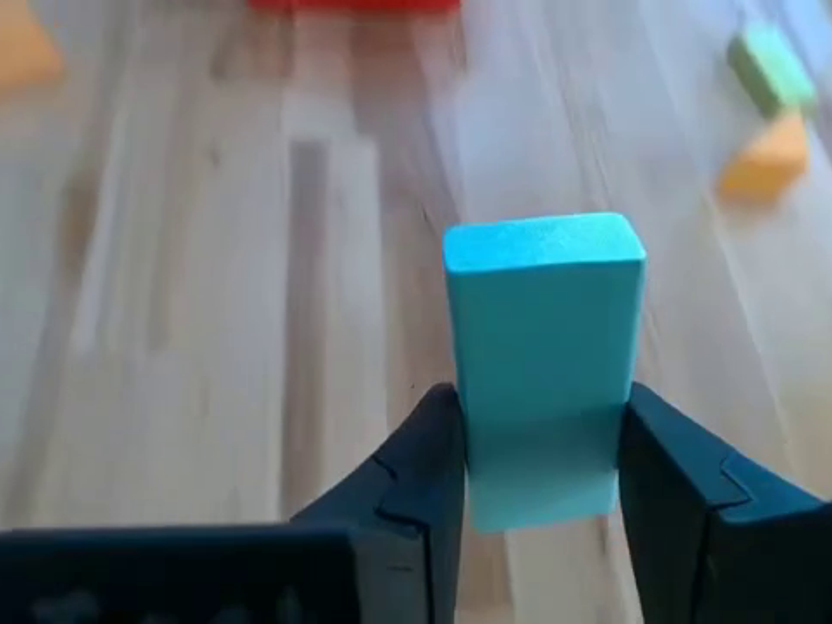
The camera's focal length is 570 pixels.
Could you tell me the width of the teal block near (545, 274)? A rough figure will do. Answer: Width-wise, the teal block near (545, 274) comes in at 0.03m.
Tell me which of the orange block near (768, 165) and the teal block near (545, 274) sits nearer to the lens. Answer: The nearer to the camera, of the orange block near (768, 165) and the teal block near (545, 274), is the teal block.
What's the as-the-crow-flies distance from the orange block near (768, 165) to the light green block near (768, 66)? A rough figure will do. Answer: A straight line from the orange block near (768, 165) to the light green block near (768, 66) would be 0.09m long.
